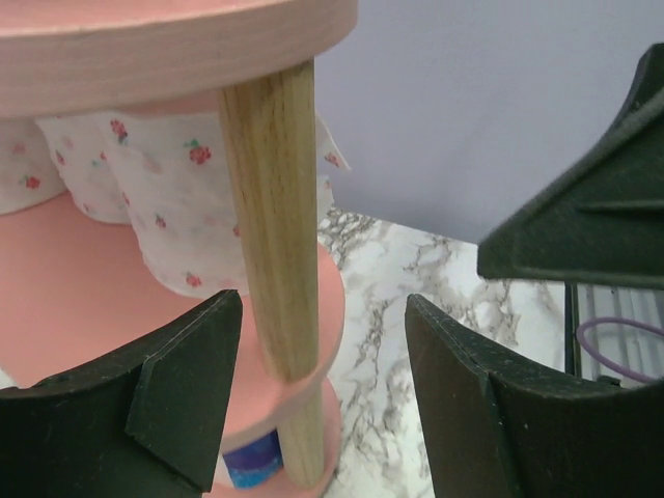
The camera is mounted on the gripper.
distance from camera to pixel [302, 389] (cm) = 20
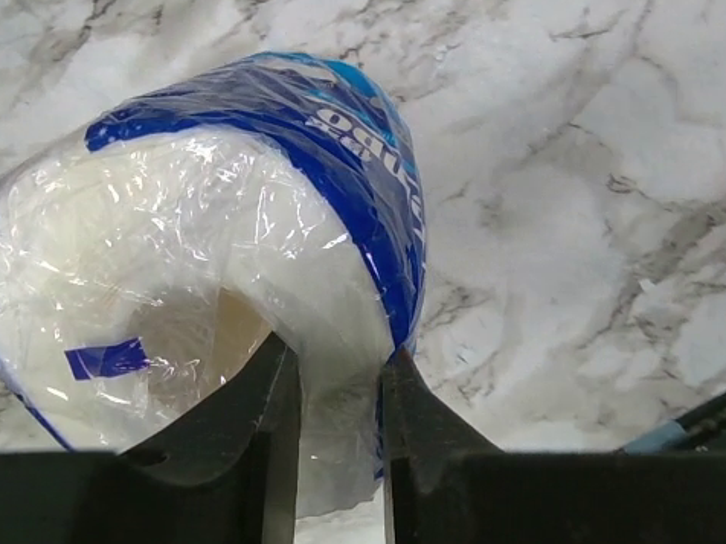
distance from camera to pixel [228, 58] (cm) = 26
